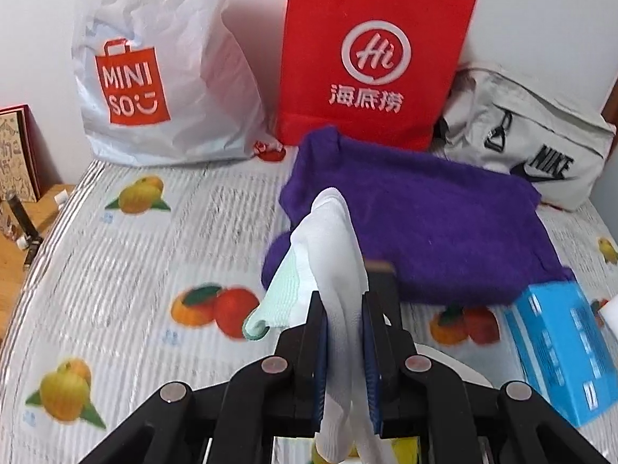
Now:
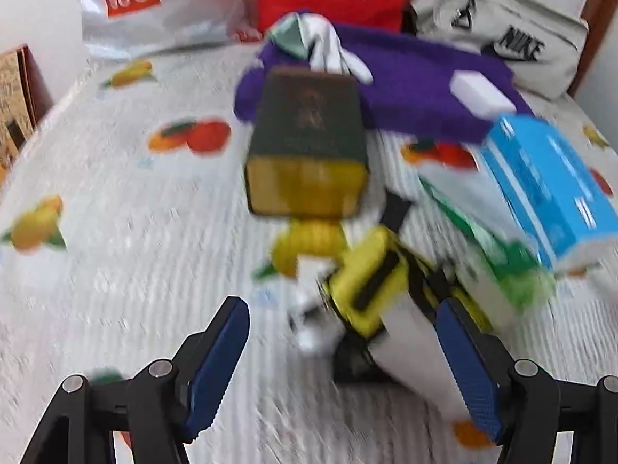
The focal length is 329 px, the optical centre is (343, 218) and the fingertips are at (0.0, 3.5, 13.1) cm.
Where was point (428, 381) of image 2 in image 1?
out of view
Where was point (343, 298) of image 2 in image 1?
out of view
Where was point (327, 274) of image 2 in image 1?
out of view
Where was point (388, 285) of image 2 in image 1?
out of view
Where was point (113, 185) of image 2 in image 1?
[140, 360]
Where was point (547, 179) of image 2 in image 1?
[564, 365]
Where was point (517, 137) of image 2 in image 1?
[543, 316]
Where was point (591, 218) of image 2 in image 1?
[594, 399]
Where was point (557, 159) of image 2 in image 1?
[576, 336]
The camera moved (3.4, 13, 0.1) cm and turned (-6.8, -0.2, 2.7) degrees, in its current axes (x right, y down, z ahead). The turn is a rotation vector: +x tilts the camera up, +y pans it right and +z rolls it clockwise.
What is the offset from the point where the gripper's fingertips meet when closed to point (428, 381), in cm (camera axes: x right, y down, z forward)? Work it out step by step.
In image 1: out of view, so can't triangulate
Estimated depth ~ 15.2 cm
Right of the camera ~ 4.5 cm
Down from the camera ~ 8.5 cm
Offset = (right, down, depth) - fingertips = (4.5, 8.5, 15.2) - (0.0, 3.5, 13.1) = (4.5, 5.0, 2.1) cm
Would closing now pinch that exact spot? no
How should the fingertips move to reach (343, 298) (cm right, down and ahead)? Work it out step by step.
In image 1: out of view, so can't triangulate
Estimated depth ~ 17.9 cm
Right of the camera = (x - centre x) * depth / focal length = (343 - 343) * 17.9 / 329 = 0.0 cm
Down from the camera = (y - centre y) * depth / focal length = (298 - 218) * 17.9 / 329 = 4.4 cm
Offset = (right, down, depth) - fingertips = (0.0, 4.4, 17.9) - (0.0, 3.5, 13.1) = (0.0, 0.9, 4.8) cm
Would closing now pinch that exact spot? no
